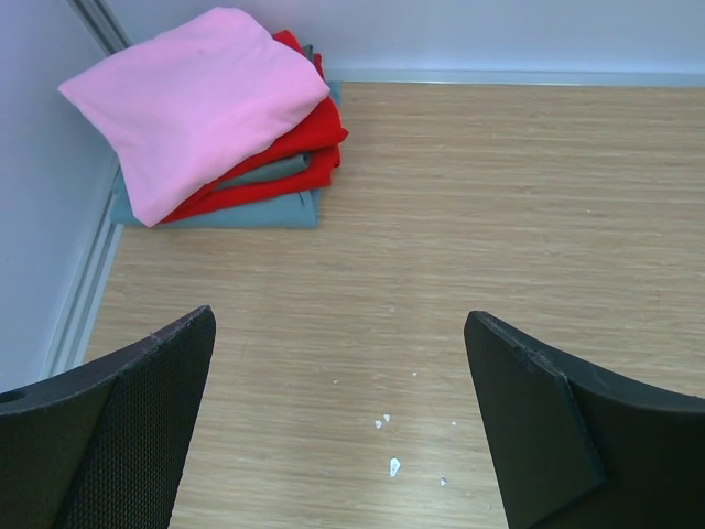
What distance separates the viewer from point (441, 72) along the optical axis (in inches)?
22.98

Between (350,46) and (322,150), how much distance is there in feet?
0.644

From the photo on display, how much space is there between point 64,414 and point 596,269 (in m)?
0.505

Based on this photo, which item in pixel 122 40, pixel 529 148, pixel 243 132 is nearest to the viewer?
pixel 243 132

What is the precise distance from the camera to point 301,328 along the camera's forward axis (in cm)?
46.5

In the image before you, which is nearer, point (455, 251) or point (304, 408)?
point (304, 408)

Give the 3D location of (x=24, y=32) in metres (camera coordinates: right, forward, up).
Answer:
(-0.348, 0.454, 0.248)

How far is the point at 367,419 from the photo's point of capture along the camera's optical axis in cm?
42.6

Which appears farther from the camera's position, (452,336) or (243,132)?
(452,336)

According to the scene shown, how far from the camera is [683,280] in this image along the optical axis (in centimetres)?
45.5

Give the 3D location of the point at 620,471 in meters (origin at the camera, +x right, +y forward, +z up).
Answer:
(0.043, 0.068, -0.033)

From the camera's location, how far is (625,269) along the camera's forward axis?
0.464 meters

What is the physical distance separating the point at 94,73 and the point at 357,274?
35.7 centimetres

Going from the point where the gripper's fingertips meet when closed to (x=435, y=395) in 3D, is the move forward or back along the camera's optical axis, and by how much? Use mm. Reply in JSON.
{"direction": "forward", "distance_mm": 281}

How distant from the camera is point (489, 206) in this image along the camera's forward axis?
504mm

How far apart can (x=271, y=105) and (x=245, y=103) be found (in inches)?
1.02

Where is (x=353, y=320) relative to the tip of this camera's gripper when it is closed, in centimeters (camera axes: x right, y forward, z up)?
(0.3, 31.5, -3.9)

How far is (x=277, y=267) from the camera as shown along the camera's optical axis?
49.4 cm

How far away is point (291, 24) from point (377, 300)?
36.8 centimetres

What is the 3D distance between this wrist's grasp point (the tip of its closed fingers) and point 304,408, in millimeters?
314

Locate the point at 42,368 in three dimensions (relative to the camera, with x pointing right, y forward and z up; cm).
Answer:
(-36.2, 49.8, -11.8)

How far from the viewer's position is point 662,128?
0.529 metres

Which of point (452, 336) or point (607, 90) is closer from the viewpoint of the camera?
point (452, 336)

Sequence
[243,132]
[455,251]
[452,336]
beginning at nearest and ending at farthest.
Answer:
[243,132] < [452,336] < [455,251]

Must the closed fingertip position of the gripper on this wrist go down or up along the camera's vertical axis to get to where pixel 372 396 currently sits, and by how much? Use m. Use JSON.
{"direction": "down", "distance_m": 0.111}

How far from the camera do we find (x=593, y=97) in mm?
555

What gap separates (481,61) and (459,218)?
0.774 ft
